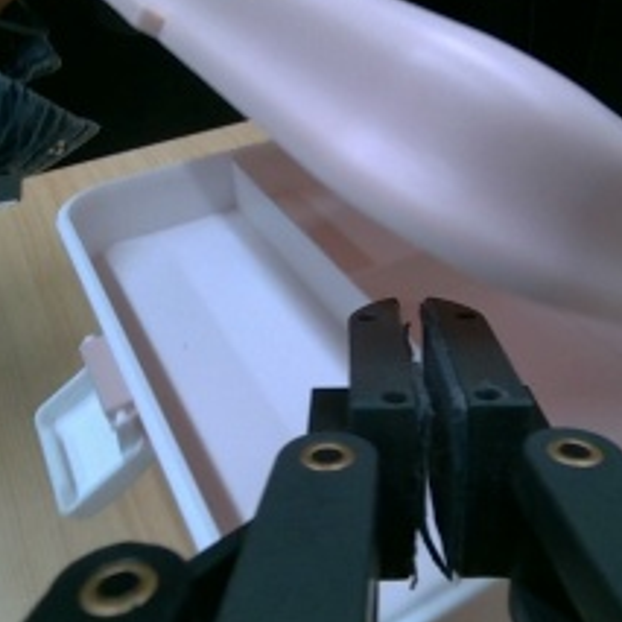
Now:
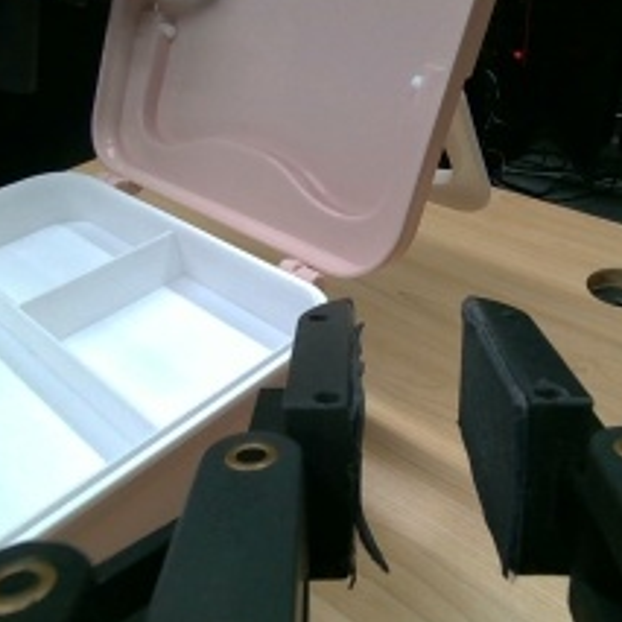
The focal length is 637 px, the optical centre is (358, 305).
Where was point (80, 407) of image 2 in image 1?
hidden
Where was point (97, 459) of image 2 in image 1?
hidden
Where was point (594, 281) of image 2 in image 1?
out of view
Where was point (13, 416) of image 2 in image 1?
hidden
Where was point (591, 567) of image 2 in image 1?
on the gripper
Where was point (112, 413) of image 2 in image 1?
hidden
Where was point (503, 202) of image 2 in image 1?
out of view
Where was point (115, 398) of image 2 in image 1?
hidden
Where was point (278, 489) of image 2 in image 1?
on the gripper
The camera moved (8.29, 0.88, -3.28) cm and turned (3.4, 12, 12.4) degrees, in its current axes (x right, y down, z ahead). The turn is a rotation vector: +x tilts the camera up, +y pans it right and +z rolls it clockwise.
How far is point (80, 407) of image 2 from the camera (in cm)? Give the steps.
Match in image 1: hidden, so can't triangulate
Depth: about 22.7 cm
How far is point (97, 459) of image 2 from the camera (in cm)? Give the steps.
Match in image 1: hidden, so can't triangulate
Depth: about 21.1 cm
